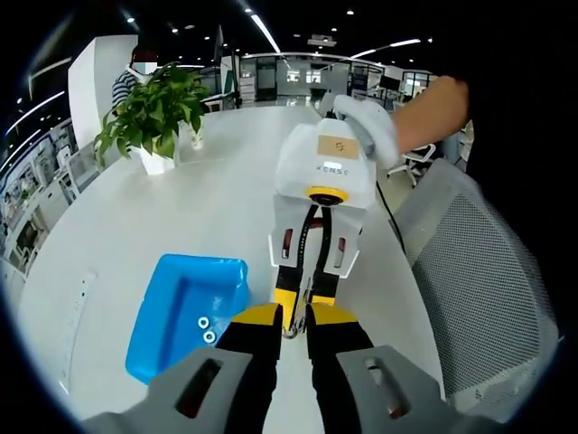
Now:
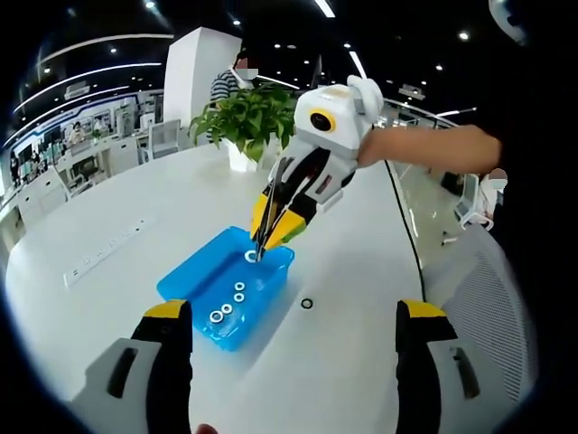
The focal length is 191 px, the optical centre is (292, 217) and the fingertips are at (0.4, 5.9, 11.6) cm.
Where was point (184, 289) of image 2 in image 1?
[152, 352]
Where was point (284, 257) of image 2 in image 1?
[237, 271]
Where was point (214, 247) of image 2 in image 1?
[159, 285]
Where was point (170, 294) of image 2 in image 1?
[142, 366]
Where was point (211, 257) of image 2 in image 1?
[161, 298]
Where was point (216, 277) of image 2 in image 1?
[175, 319]
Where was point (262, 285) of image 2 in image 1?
[226, 309]
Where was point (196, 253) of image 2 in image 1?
[144, 300]
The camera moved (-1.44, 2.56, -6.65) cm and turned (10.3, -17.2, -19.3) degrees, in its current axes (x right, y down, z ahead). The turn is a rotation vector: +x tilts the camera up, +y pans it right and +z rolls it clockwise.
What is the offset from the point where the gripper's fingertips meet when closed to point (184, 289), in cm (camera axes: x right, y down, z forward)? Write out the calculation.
In image 1: (152, 352)
Lens distortion: too large to triangulate
Depth ≈ 22.6 cm
Right of the camera ≈ -15.3 cm
Down from the camera ≈ 10.3 cm
Offset = (right, down, depth) - fingertips = (-15.3, 10.3, 22.6) - (0.4, 5.9, 11.6) = (-15.7, 4.4, 11.0) cm
Between the fingers? no
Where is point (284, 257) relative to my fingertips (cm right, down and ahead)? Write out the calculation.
In image 1: (237, 271)
Lens distortion: small
Corrected for the turn = (237, 271) rotated by (-10.3, 17.2, 19.3) degrees = (273, 294)
Parallax in y = 294 - 257 = 37 px
Pixels from centre = 294 - 217 = 77 px
Depth = (focal length * move down - pixels from centre * move ahead) / parallax = (191 * 2.56 - 77 * (-6.65)) / 37 = (488.96 - (-512.05)) / 37 = 1001.01 / 37 = 27.1 cm
Right of the camera = (x - centre x) * depth / focal length = (284 - 292) * 27.1 / 191 = -1.1 cm
Down from the camera = (y - centre y) * depth / focal length = (257 - 217) * 27.1 / 191 = 5.7 cm
Offset = (right, down, depth) - fingertips = (-1.1, 5.7, 27.1) - (0.4, 5.9, 11.6) = (-1.5, -0.2, 15.5) cm
Between the fingers? no
